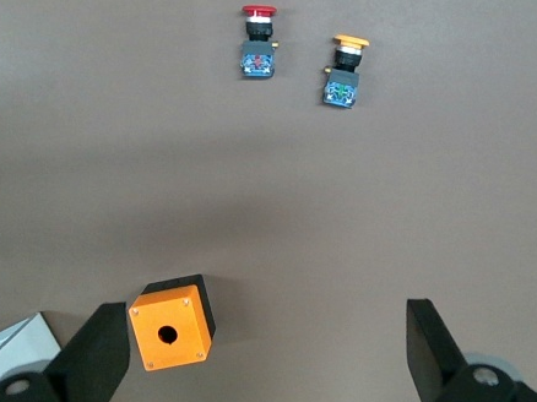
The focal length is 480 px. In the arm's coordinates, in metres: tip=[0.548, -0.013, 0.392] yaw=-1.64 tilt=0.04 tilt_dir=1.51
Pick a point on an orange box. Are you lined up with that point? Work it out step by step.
Orange box: pixel (174, 327)
Going straight down, the gripper lands at: (299, 148)
Gap right in the image ≈ -0.140 m
Gap up in the image ≈ -0.192 m
Image right, in the arm's axes = (cos(yaw), sin(yaw)) = (cos(-1.64), sin(-1.64)) = (-0.069, -0.998)
Image up, in the arm's axes = (-sin(yaw), cos(yaw)) = (0.998, -0.069)
Move = gap right * image right + gap up * image up = -0.140 * (-0.069, -0.998) + (-0.192) * (0.998, -0.069) = (-0.182, 0.153) m
Target = tip + move = (0.548, -0.013) + (-0.182, 0.153) = (0.366, 0.140) m
Distance to move = sqrt((-0.182)^2 + 0.153^2) = 0.238 m
Lined up (within 0.02 m)? 0.238 >= 0.02, so no
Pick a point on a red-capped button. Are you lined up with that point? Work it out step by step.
Red-capped button: pixel (253, 9)
Going straight down, the gripper lands at: (299, 148)
Gap right in the image ≈ -0.047 m
Gap up in the image ≈ 0.156 m
Image right, in the arm's axes = (cos(yaw), sin(yaw)) = (cos(-1.64), sin(-1.64)) = (-0.069, -0.998)
Image up, in the arm's axes = (-sin(yaw), cos(yaw)) = (0.998, -0.069)
Move = gap right * image right + gap up * image up = -0.047 * (-0.069, -0.998) + 0.156 * (0.998, -0.069) = (0.159, 0.036) m
Target = tip + move = (0.548, -0.013) + (0.159, 0.036) = (0.707, 0.023) m
Distance to move = sqrt(0.159^2 + 0.036^2) = 0.163 m
Lined up (within 0.02 m)? 0.163 >= 0.02, so no
